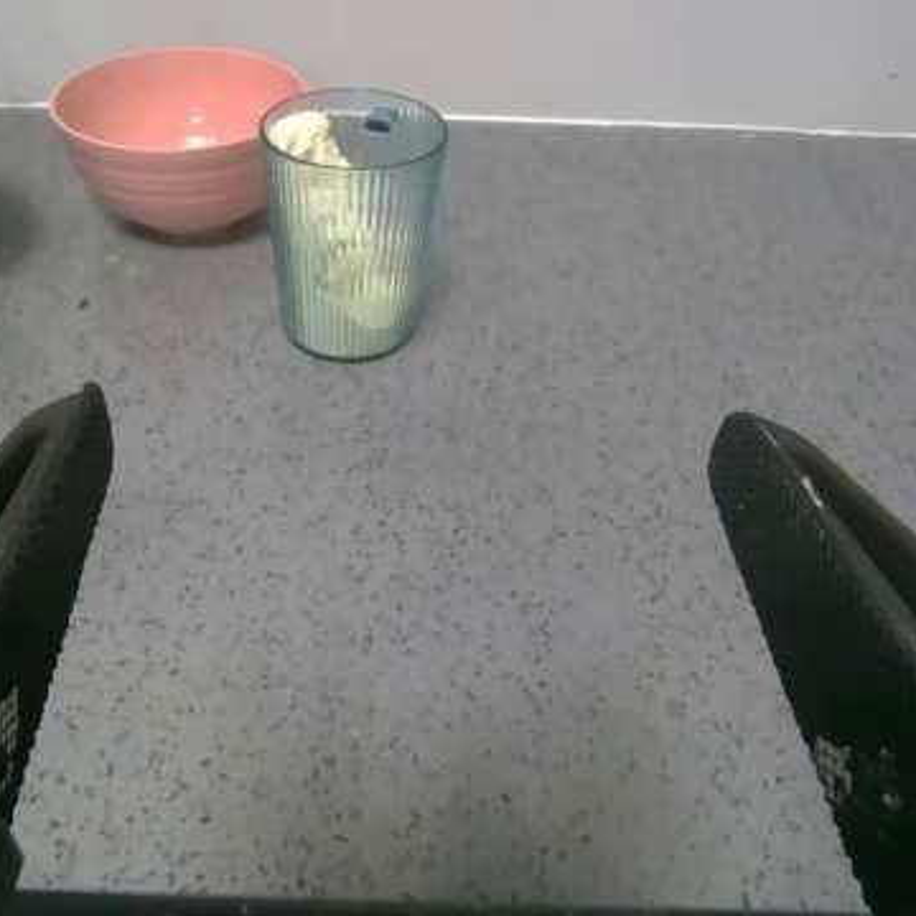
(1) Is the bowl at (x=153, y=113) more or less of a hazard to an arm working on the right side of the view than to one on the left?
Solution: less
(2) If every pixel's x were replaced by width minus x, which side would the bowl at (x=153, y=113) land on, left or right?
Solution: right
